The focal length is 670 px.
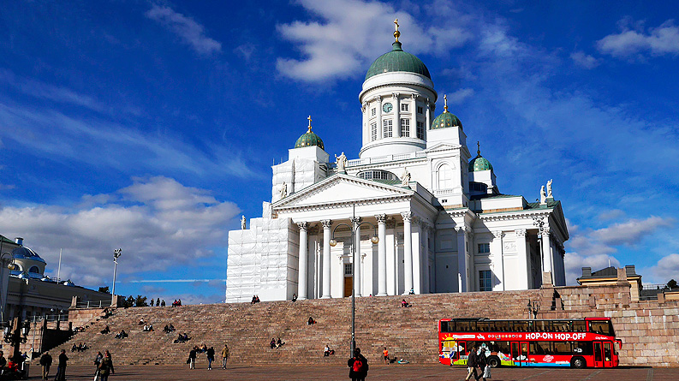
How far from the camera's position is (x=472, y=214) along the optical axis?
65765 millimetres

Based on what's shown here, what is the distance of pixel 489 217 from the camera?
6615cm

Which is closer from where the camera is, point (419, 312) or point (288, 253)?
point (419, 312)

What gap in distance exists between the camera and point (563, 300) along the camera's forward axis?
142 ft

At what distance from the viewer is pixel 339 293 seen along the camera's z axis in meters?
65.1

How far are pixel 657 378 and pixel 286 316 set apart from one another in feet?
96.1

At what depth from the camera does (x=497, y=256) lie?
65722 mm

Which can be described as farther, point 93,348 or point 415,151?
point 415,151

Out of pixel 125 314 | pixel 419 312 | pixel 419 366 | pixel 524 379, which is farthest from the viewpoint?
pixel 125 314

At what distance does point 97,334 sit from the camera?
50.5 meters

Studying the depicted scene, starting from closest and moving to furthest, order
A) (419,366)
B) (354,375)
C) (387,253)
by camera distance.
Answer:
(354,375) → (419,366) → (387,253)

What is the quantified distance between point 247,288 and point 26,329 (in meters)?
23.4

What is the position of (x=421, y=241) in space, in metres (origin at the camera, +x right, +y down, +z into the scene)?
(7.54, 4.71, 61.86)

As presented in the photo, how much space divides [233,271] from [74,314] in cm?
1724

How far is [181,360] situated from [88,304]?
1816 centimetres

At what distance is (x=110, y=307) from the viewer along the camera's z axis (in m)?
56.1

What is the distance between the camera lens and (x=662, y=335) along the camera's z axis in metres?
37.4

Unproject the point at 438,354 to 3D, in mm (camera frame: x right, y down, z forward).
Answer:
(5571, 9218, 37826)

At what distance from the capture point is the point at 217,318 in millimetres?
51179

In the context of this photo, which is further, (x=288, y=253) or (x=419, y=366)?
(x=288, y=253)

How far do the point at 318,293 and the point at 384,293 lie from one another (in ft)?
32.2

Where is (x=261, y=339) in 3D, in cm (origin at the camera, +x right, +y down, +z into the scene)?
(-522, 999, 4517)

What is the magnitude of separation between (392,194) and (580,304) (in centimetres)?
2101
